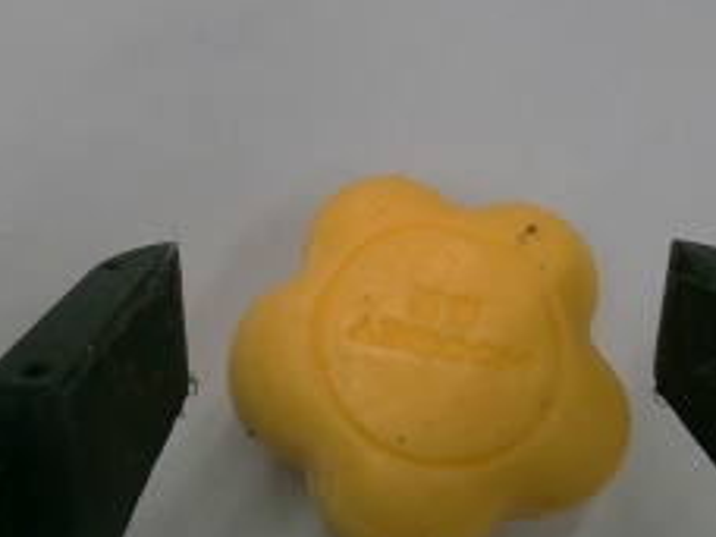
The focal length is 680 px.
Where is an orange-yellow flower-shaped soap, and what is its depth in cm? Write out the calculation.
Position in the image: (428, 387)
Edges: (267, 443), (596, 278)
Span in pixels = √((596 − 267)² + (443 − 278)²) = 368 px
Physical span ≈ 6.0 cm
Depth = focal length × physical span ÷ span in pixels = 680 × 6.0 ÷ 368 = 11.1 cm
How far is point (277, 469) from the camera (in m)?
0.13
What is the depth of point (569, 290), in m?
0.11
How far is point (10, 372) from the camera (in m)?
0.07
